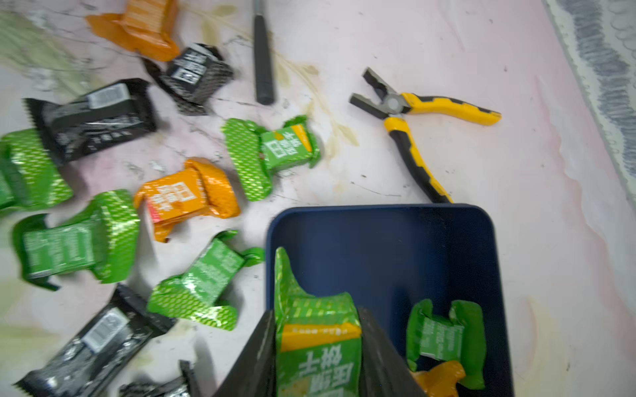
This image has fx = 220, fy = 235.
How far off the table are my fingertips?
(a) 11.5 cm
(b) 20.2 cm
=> (a)
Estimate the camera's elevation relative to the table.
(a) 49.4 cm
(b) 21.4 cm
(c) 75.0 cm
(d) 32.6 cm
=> (b)
